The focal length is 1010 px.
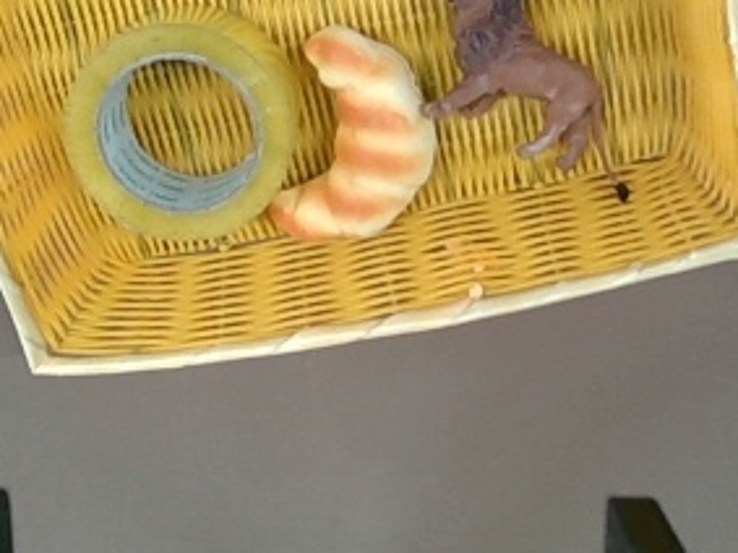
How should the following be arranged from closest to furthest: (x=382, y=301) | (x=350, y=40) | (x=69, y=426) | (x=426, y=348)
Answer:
(x=350, y=40) → (x=382, y=301) → (x=426, y=348) → (x=69, y=426)

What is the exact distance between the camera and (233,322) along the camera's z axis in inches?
21.20

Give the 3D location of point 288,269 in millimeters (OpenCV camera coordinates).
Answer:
(-43, -5, 549)

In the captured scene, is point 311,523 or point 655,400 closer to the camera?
point 655,400

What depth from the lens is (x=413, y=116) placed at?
1.625ft

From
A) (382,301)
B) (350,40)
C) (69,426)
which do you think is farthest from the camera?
(69,426)

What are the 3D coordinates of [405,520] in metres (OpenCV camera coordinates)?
(0.023, 0.148, 0.642)

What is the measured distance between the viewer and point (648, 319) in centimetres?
56.8

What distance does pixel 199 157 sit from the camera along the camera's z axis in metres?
0.545

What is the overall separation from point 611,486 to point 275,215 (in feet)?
0.859

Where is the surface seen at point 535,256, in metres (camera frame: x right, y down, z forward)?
(0.084, -0.011, 0.510)

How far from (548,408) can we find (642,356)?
0.063m

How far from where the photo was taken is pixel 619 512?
0.475ft

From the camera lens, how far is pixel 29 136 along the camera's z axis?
1.743 ft

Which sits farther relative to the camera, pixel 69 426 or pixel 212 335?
pixel 69 426

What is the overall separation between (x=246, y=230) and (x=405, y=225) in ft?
0.289

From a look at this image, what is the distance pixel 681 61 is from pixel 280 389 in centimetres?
29.4

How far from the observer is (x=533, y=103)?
513 millimetres

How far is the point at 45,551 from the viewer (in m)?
0.672

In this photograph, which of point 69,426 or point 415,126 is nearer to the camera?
point 415,126

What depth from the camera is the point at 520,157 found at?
0.504 meters

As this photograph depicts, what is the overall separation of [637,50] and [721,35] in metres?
0.063

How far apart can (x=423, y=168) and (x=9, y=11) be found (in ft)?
0.749
